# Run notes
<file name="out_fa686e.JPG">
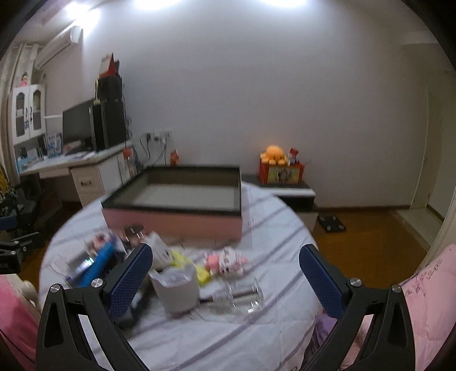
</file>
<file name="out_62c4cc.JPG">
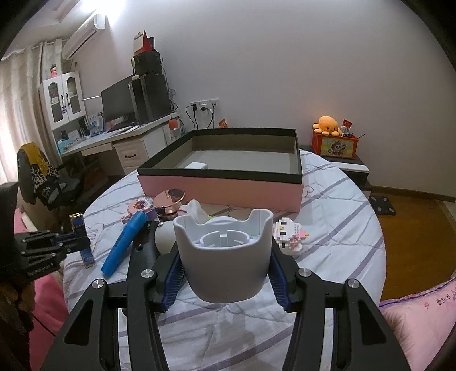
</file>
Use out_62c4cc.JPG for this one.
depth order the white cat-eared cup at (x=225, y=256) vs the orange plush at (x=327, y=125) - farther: The orange plush
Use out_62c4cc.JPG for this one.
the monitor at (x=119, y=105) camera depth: 127.4 centimetres
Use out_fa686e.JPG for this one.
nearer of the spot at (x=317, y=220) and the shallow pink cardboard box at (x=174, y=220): The shallow pink cardboard box at (x=174, y=220)
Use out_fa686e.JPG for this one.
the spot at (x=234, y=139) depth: 135.8 centimetres
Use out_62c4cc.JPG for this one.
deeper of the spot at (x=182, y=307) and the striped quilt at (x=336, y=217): The striped quilt at (x=336, y=217)
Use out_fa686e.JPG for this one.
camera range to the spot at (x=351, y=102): 114.2 centimetres
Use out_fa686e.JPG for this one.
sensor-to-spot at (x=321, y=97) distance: 116.0 centimetres
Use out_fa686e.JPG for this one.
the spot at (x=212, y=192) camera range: 44.3 centimetres
